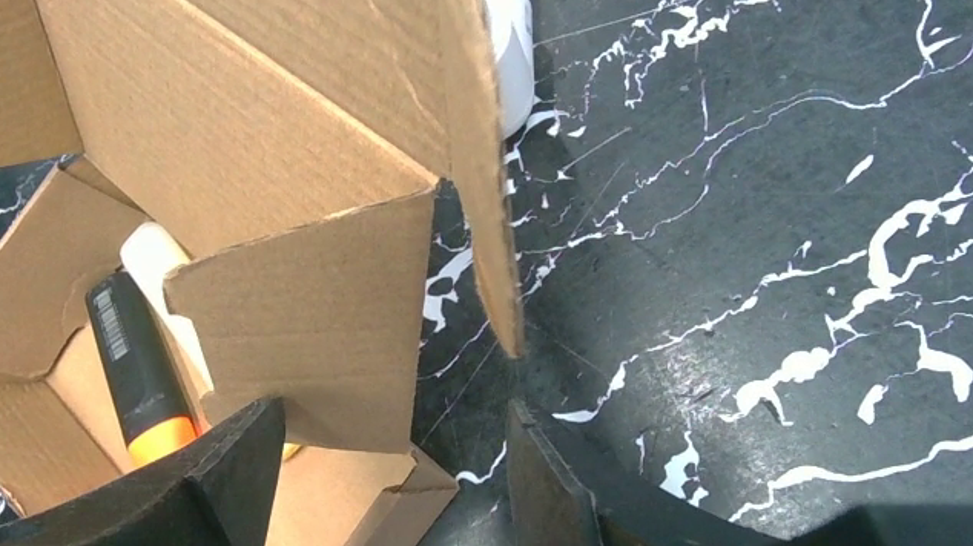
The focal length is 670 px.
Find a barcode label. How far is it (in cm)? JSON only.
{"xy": [109, 321], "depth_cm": 27.2}
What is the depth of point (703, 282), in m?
0.205
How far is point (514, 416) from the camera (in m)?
0.135
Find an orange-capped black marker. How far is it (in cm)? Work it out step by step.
Location: (149, 401)
Edges: (105, 377), (169, 354)
Apparent span = √((169 - 105)² + (377 - 354)²) = 68 px
True span ≈ 2.7 cm
Distance from the camera = focal length · true span / apparent span = 670 · 2.7 / 68 = 26.6 cm
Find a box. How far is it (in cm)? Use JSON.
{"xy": [263, 91], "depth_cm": 13.7}
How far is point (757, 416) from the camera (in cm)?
19.3
